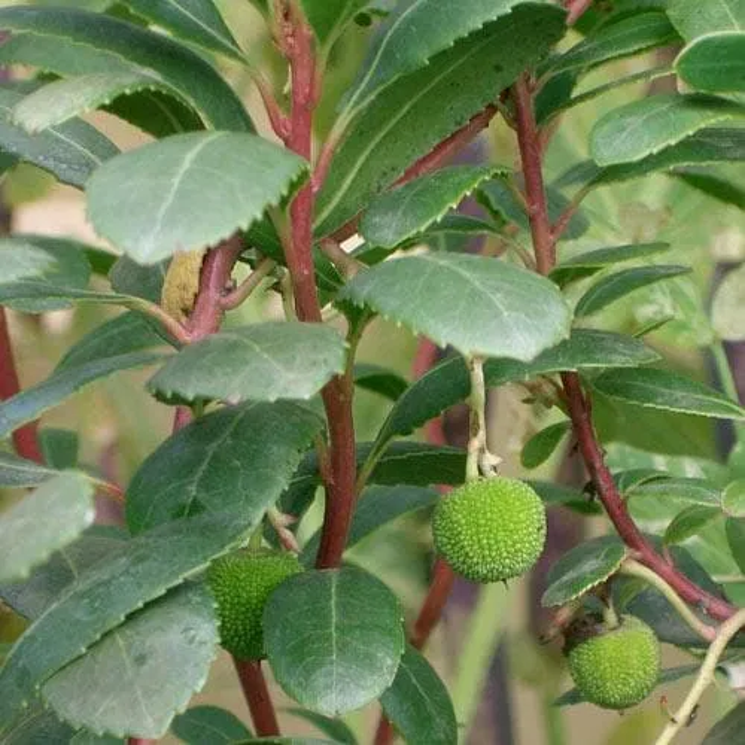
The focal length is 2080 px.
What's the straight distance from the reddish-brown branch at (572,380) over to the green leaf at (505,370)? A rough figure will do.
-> 1 inch
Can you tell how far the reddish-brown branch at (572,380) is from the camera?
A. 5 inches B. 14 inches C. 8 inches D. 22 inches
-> B
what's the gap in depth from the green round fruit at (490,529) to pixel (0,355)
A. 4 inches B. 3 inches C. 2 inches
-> A
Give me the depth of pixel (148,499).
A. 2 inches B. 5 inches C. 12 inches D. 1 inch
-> C
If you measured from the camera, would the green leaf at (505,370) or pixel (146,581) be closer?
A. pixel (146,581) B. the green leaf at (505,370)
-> A
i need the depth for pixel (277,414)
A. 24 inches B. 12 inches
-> B
